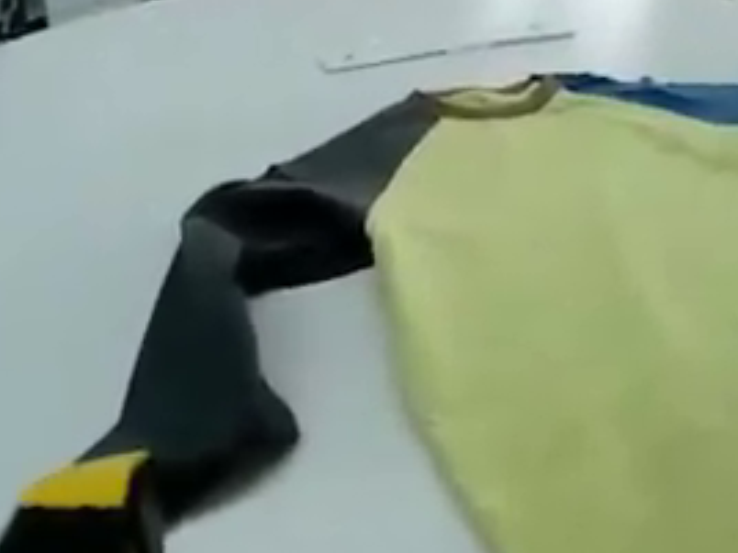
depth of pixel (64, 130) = 50.9cm
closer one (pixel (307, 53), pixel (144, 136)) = Pixel (144, 136)
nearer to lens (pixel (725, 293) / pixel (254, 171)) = Pixel (725, 293)
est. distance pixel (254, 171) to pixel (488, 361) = 23.2cm
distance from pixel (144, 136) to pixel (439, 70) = 28.4cm
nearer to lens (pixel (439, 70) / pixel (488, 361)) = Pixel (488, 361)
